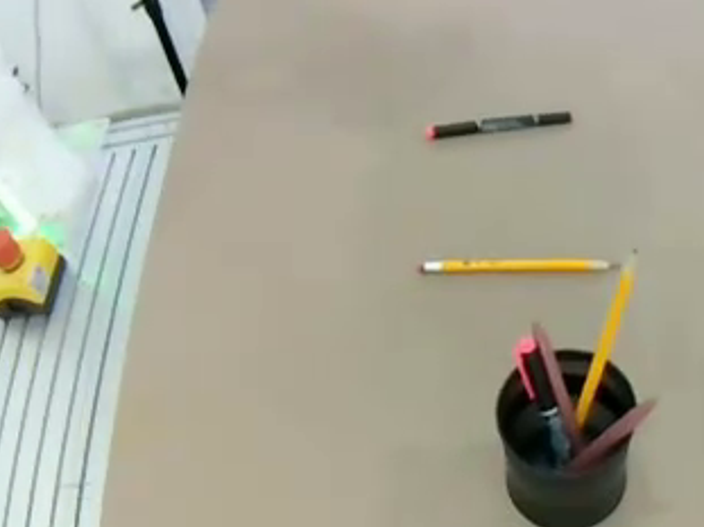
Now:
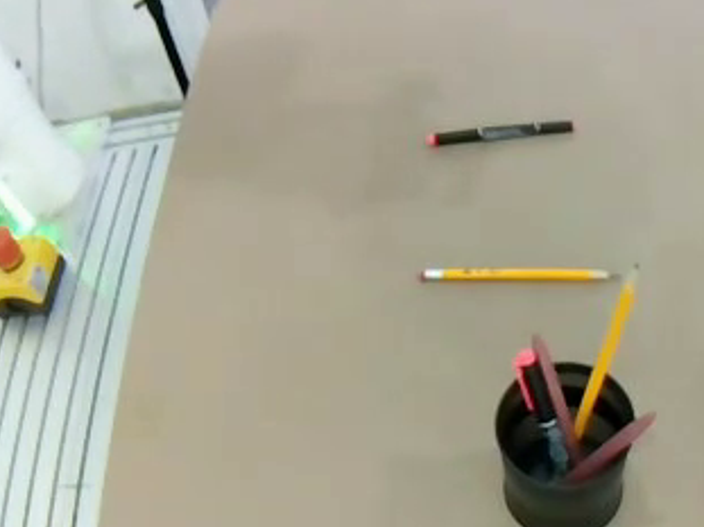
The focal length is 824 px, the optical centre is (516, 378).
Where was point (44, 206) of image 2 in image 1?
[44, 207]
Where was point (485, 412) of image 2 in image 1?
[486, 403]
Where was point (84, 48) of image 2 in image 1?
[83, 52]
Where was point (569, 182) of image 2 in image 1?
[568, 172]
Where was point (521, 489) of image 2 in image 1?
[523, 479]
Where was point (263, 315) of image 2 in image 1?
[263, 310]
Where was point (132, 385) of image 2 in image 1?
[132, 382]
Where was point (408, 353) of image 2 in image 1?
[409, 346]
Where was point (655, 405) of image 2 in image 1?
[656, 391]
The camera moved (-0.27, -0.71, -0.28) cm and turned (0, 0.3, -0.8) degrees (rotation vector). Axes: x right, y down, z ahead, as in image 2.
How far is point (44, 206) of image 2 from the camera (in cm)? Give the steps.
Match in image 1: (44, 207)
Lens distortion: too large to triangulate
Depth ≈ 86.4 cm
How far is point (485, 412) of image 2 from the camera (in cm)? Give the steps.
Match in image 1: (486, 403)
Lens distortion: small
Corrected for the turn = (486, 403) rotated by (0, -0.3, 0.8) degrees = (481, 403)
Shift in y = 403 − 412 = -9 px, too small to triangulate
Depth ≈ 59.6 cm
